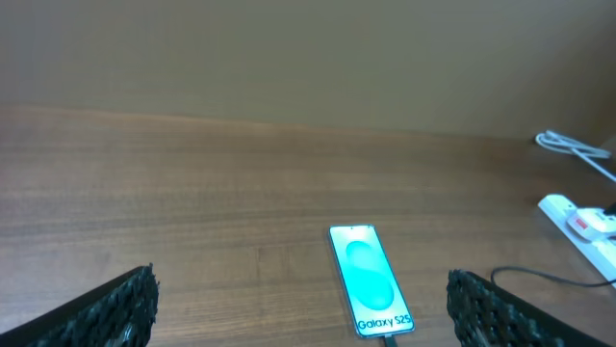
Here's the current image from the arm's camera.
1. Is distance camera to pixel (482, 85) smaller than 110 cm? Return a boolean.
true
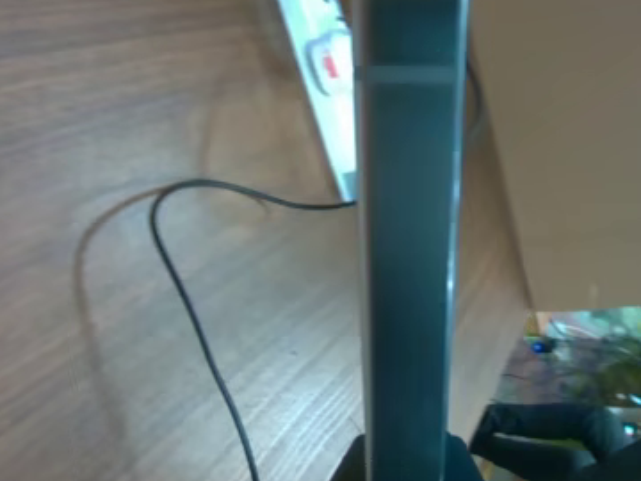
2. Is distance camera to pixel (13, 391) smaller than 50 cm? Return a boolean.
true
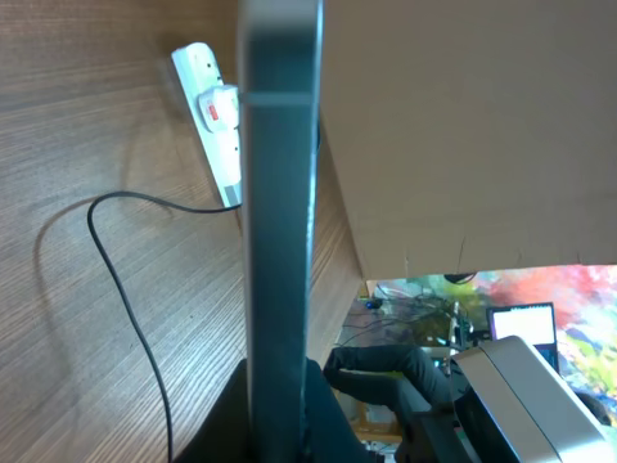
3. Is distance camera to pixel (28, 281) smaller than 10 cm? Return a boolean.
false
